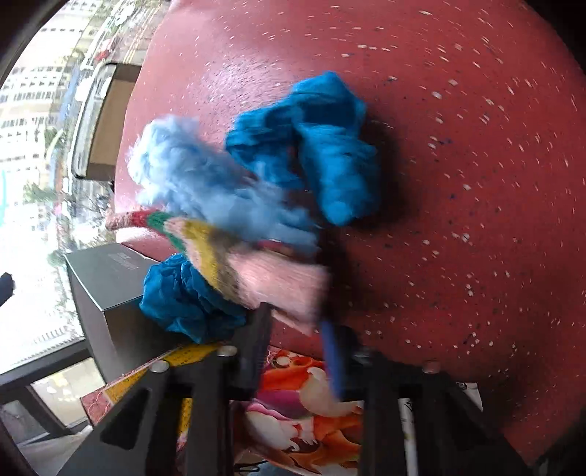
Seen from the camera, pixel x=378, y=131 lies at a depth of 114 mm.
The range from the camera to pixel x=470, y=258 is 103 mm.
Between pixel x=416, y=79 and pixel x=153, y=238, the one that lies farther from the camera is pixel x=153, y=238.
In camera coordinates, pixel x=161, y=242 has a depth of 214 mm.
From where the picture was taken, pixel x=217, y=98 is about 157 mm away.
The depth at pixel x=226, y=254 is 103 mm.
The estimated distance from pixel x=416, y=79 to pixel x=470, y=258 is 115 mm.
